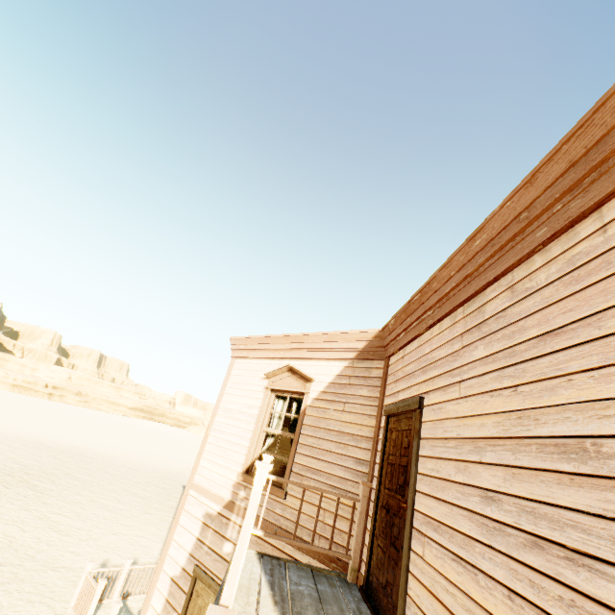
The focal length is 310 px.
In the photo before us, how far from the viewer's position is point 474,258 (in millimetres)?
2887

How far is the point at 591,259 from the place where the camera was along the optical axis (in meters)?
1.75

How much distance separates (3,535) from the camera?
10164mm

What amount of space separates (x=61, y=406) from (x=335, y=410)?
85002 mm

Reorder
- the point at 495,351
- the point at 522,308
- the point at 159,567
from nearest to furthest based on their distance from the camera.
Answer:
the point at 522,308 < the point at 495,351 < the point at 159,567

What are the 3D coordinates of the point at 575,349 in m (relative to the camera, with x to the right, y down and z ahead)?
(1.49, 0.23, 1.71)

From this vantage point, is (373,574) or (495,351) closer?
(495,351)

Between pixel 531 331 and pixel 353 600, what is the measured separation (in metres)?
3.49

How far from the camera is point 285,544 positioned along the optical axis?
483cm

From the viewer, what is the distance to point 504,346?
2311 mm

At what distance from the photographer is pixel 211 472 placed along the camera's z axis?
6609mm

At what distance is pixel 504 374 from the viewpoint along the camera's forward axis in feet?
7.28

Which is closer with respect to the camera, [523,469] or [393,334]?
[523,469]

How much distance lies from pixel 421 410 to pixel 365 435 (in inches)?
69.1

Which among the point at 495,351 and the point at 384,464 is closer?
the point at 495,351

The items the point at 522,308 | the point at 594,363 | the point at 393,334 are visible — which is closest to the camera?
the point at 594,363

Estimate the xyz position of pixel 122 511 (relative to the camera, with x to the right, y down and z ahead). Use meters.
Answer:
(-9.14, 10.09, 15.20)

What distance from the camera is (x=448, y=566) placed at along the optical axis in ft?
7.48

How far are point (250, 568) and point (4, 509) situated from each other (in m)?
14.9

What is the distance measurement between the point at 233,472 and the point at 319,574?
2874 mm

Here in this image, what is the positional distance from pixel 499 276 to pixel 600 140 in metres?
1.06

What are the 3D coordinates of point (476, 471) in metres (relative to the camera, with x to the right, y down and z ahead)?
(1.23, 1.20, 2.25)

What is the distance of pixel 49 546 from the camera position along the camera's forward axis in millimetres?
10281
